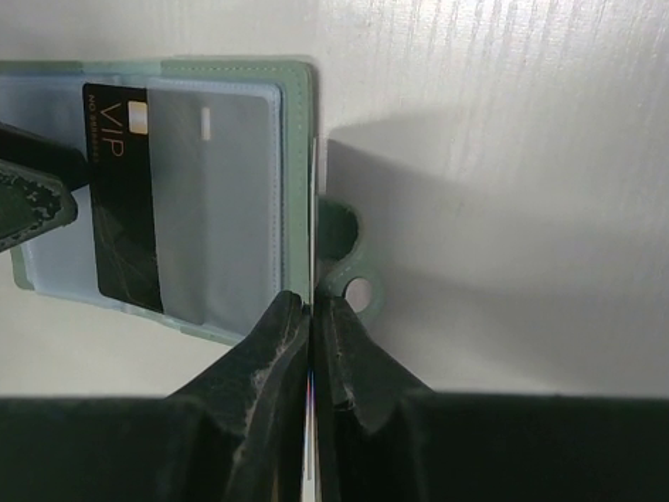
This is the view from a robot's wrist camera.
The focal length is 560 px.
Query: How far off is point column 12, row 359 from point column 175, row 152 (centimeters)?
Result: 17.7 cm or so.
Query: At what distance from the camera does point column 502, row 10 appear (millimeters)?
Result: 140 mm.
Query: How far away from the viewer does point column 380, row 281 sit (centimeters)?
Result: It's roughly 17.8 cm from the lens.
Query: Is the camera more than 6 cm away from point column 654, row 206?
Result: yes
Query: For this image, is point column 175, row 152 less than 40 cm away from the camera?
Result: yes
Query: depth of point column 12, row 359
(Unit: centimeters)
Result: About 28.3 cm from the camera.
